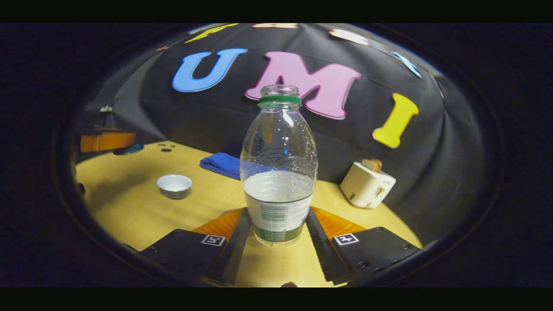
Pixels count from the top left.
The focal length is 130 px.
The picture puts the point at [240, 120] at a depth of 18.9 inches.
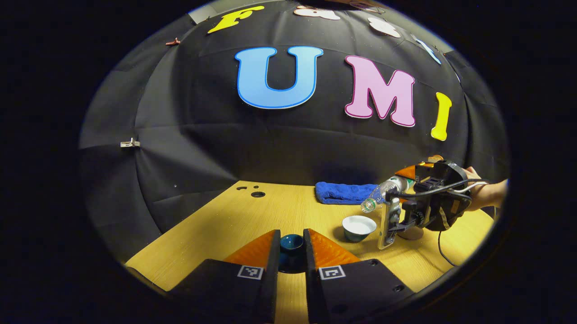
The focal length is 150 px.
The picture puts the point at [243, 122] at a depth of 20.3 inches.
